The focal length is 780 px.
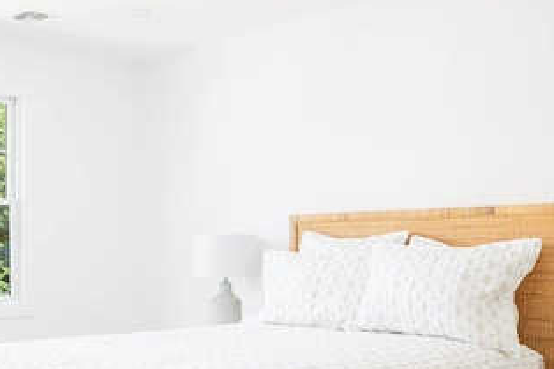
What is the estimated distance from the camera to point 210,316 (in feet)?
15.6

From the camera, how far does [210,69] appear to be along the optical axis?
212 inches

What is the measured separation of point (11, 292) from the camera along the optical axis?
5.03 m

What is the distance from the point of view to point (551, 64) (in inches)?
150

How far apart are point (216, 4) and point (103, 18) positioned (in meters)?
0.73

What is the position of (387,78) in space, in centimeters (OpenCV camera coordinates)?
(59, -57, 442)

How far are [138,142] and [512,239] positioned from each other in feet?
9.86

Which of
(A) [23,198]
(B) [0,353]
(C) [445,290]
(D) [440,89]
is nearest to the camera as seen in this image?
(B) [0,353]

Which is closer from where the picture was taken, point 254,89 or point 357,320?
point 357,320

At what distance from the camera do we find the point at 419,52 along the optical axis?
14.1 ft

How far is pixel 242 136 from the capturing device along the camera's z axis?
5.16 metres

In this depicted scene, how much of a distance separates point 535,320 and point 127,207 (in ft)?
10.1

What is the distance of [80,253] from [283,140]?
5.46 ft

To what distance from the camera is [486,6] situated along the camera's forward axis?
4071mm

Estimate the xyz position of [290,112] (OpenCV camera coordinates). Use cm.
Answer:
(7, -44, 489)

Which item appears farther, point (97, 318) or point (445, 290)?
point (97, 318)

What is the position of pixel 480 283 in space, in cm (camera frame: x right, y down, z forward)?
(86, 43, 342)

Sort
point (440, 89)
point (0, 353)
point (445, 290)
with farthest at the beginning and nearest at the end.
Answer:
point (440, 89)
point (445, 290)
point (0, 353)

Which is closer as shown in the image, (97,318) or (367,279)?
(367,279)

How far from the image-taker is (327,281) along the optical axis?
12.8 ft

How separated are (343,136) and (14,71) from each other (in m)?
2.20

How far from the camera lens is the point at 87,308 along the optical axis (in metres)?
5.37

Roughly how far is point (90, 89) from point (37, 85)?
44cm
